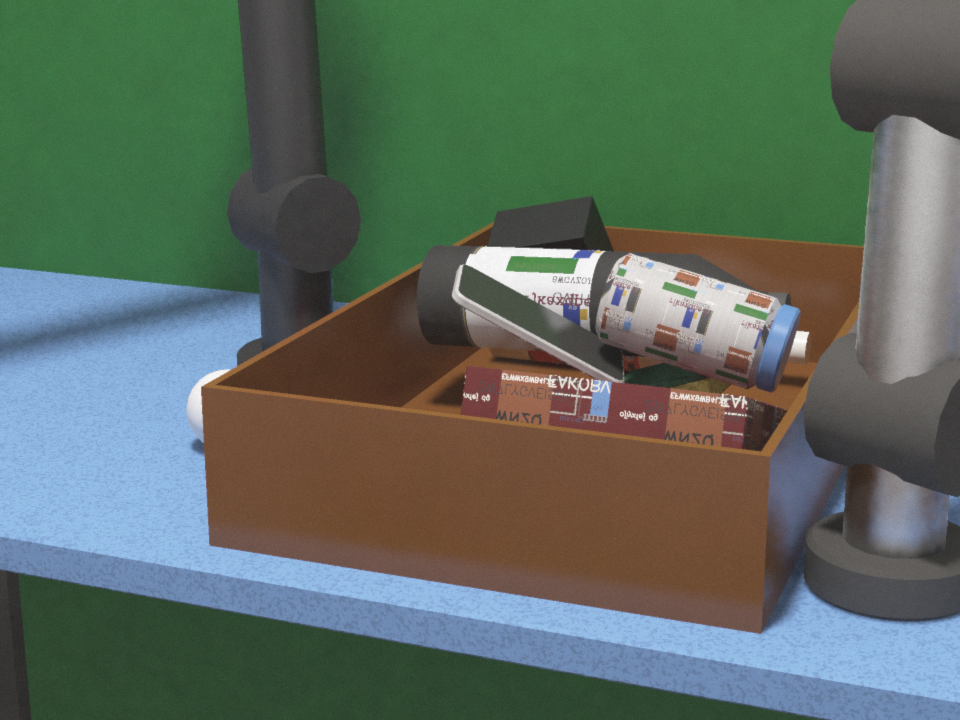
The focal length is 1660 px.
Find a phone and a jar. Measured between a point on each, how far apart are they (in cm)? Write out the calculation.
Phone: pixel (537, 325), depth ≈ 129.6 cm
Jar: pixel (696, 323), depth ≈ 126.0 cm
Gap across the image ≈ 11.9 cm
Depth gap = 129.6 − 126.0 = 3.6 cm
Straight-line distance = √(gap across the image² + depth gap²) = √(11.9² + 3.6²) = 12.4 cm
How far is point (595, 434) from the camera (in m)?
1.06
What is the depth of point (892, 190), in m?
1.03
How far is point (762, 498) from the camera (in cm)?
103.3
